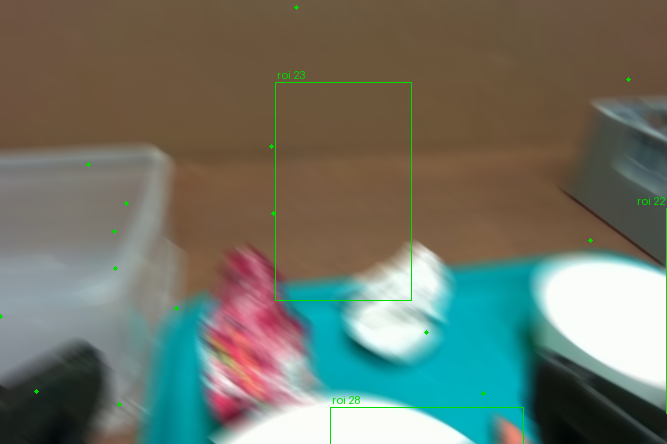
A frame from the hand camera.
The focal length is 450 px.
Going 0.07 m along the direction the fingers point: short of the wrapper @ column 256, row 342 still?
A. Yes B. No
A.
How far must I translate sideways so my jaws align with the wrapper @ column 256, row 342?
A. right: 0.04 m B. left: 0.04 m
B.
